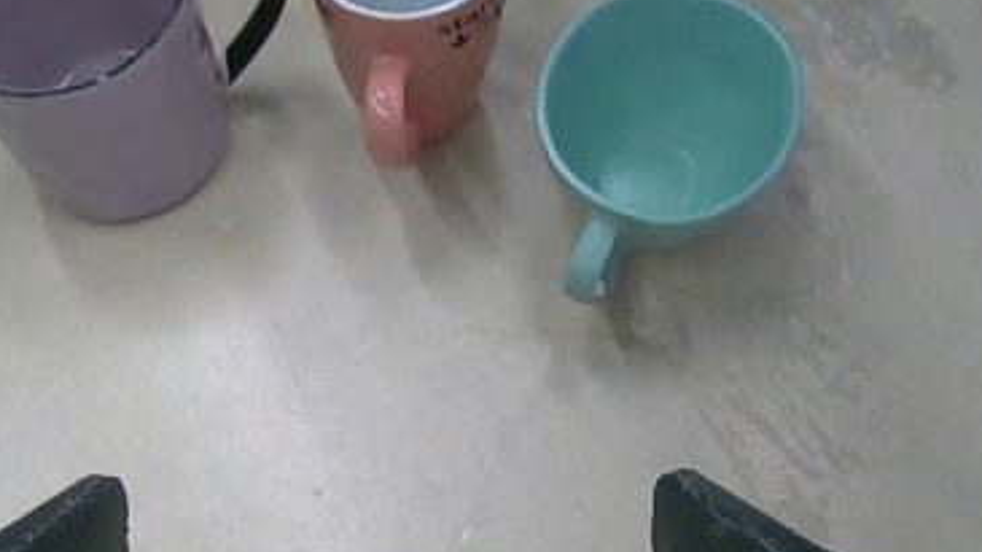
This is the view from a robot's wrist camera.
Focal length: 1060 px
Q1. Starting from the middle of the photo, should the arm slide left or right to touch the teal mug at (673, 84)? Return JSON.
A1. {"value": "right"}

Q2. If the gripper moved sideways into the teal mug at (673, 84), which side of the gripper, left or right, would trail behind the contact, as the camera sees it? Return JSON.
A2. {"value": "left"}

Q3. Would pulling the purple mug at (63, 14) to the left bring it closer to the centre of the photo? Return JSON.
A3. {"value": "no"}

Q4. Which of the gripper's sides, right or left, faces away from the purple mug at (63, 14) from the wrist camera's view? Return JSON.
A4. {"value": "right"}

